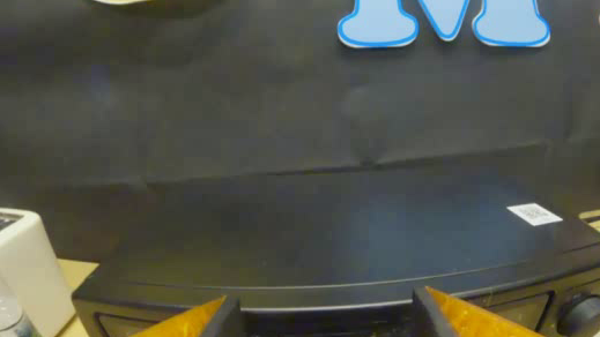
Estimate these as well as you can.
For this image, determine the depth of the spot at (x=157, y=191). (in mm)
534 millimeters.
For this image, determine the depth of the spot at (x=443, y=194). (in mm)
308 millimeters.
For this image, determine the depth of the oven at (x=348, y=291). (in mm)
182 millimeters.
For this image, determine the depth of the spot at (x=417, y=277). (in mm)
187 millimeters.
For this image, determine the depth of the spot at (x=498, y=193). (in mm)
293 millimeters.
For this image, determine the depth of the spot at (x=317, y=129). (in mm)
509 millimeters.
